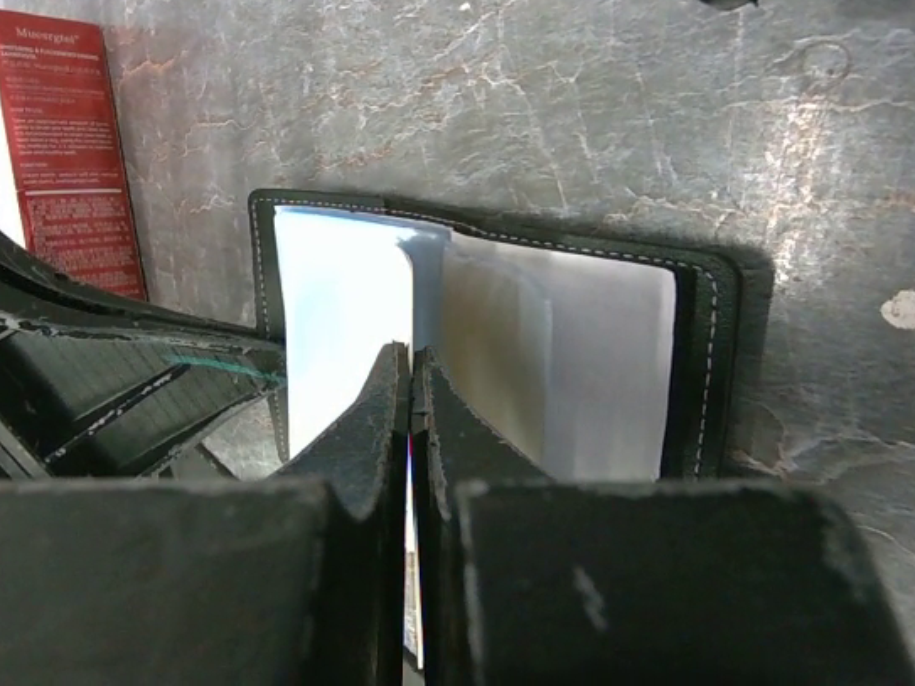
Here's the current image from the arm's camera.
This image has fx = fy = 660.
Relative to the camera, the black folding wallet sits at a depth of 0.120 meters.
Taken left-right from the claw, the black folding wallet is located 0.054 meters to the right.
